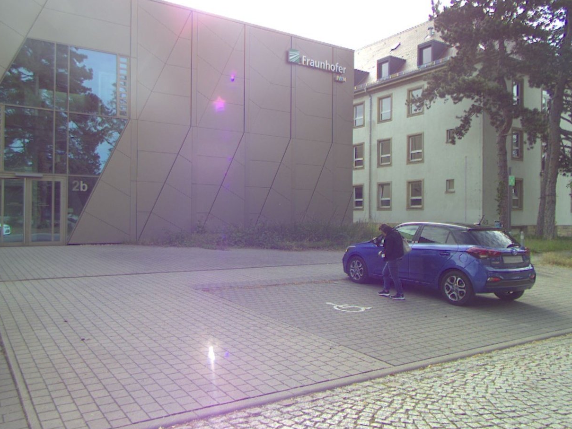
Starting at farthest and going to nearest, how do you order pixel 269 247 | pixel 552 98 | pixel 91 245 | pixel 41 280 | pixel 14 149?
pixel 14 149 → pixel 552 98 → pixel 269 247 → pixel 91 245 → pixel 41 280

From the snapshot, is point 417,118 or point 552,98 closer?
point 552,98

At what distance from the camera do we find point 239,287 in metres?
9.37

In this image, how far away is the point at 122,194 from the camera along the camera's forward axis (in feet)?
59.4

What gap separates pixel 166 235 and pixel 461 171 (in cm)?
2342

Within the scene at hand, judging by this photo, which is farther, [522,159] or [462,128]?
[522,159]

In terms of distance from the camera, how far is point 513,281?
909cm

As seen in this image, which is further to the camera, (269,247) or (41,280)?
(269,247)

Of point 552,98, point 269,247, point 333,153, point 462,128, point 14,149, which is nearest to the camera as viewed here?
point 269,247

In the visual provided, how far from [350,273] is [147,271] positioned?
4.80 meters

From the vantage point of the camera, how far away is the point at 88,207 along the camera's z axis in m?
17.3

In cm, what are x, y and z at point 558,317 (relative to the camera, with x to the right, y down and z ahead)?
(432, 158, 811)

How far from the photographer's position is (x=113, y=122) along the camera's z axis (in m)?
38.6

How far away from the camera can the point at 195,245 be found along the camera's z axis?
55.7 ft

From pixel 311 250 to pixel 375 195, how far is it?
964 inches

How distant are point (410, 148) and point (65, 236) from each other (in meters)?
28.0

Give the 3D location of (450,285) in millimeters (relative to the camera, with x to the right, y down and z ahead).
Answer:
(2997, 1265, 9117)

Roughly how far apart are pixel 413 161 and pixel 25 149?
3106 centimetres

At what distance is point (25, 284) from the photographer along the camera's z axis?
27.5 feet

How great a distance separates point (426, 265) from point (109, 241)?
12.0 metres

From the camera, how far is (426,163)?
36.2 metres

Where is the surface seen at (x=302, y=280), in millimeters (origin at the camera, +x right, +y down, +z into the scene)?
(338, 1422, 10581)

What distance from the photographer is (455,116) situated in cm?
3447
